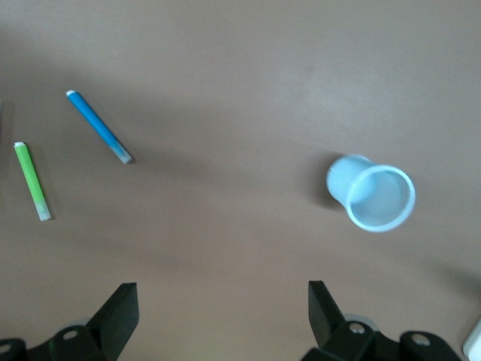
- If the blue cup were knocked straight sideways toward the closer of the photo's left and right edges, which edge would it head for, right or left?
= right
- Would turning the camera to the right make the blue cup drift toward the edge of the frame?
= no
